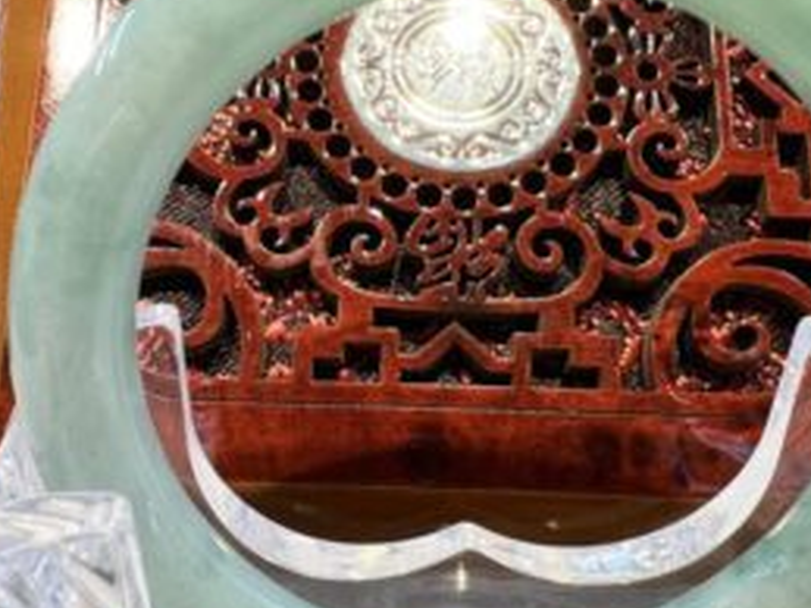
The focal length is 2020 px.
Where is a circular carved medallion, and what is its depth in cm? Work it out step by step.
Location: (461, 73)
Edges: (342, 73), (580, 70)
Size in pixels = sqrt((580 - 342)**2 + (73 - 70)**2) = 238 px
Real size ~ 2.5 cm
Depth = focal length * real size / size in pixels = 2020 * 2.5 / 238 = 21.2 cm
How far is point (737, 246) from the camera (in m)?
0.208
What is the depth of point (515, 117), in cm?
21.1
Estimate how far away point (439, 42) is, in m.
0.210
